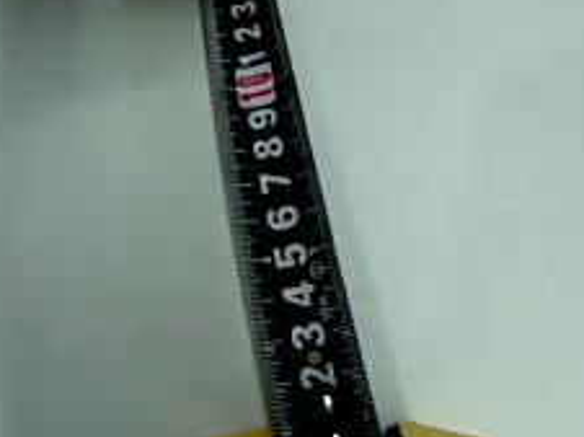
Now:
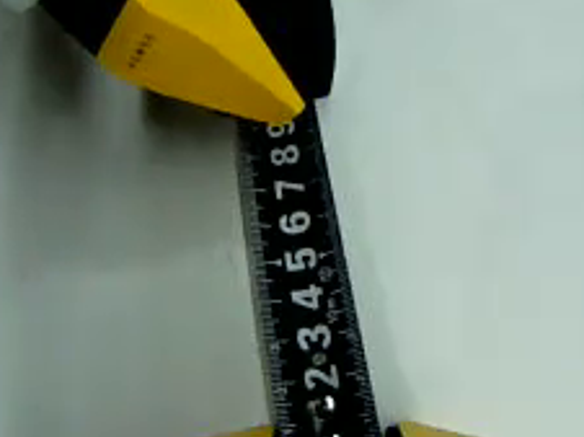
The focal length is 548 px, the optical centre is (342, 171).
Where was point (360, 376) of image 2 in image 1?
[302, 154]
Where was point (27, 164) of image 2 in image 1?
[17, 37]
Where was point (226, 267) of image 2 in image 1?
[190, 93]
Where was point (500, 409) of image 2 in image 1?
[436, 202]
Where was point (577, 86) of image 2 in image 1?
out of view
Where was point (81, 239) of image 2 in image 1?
[64, 87]
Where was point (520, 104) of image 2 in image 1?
out of view
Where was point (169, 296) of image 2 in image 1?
[139, 122]
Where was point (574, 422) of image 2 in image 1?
[510, 217]
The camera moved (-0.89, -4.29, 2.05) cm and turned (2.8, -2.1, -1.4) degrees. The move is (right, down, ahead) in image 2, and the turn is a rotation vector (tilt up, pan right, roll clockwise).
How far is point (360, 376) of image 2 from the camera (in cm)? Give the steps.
Match in image 1: (302, 154)
Lens distortion: too large to triangulate
Estimated depth ≈ 11.5 cm
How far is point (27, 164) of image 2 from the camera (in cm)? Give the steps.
Match in image 1: (17, 37)
Lens distortion: too large to triangulate
Estimated depth ≈ 16.5 cm
